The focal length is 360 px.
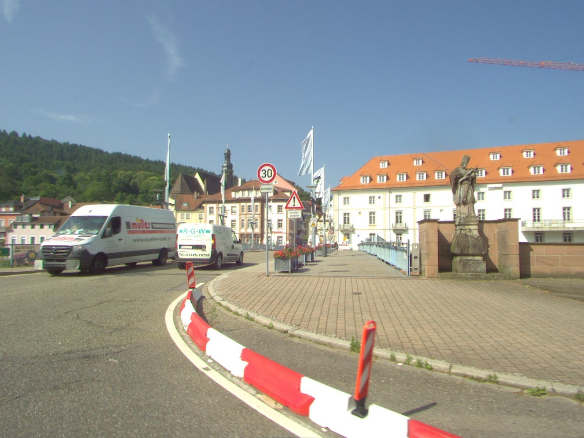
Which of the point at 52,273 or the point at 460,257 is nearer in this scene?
the point at 460,257

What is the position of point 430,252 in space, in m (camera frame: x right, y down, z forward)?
(3.92, 0.91, 10.21)

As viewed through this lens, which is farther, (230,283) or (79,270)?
(79,270)

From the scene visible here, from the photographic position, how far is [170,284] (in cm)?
972

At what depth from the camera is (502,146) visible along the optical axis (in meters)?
63.9

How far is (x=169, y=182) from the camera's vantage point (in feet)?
86.4

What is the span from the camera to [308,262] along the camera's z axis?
17.6 metres

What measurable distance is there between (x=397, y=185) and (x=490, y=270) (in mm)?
53289

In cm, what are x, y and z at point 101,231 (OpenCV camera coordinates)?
(-689, 45, 1278)

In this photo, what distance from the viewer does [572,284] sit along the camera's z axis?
347 inches

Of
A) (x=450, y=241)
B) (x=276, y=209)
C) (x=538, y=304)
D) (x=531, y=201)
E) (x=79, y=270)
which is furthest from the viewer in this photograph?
(x=276, y=209)

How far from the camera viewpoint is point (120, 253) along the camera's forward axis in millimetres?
13546

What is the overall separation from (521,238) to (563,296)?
2154mm

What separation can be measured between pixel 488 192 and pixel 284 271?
183 feet

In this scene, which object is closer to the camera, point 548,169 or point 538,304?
point 538,304

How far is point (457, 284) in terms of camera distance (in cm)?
928

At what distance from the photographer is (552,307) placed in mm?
7225

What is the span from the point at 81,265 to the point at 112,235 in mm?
1616

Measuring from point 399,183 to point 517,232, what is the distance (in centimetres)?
5477

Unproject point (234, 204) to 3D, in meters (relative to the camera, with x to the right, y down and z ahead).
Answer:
(-12.77, -3.07, 79.23)

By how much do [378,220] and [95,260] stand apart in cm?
5497

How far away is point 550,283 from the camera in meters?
9.14

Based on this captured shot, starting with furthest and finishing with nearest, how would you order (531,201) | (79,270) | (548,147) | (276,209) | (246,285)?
(276,209) → (548,147) → (531,201) → (79,270) → (246,285)
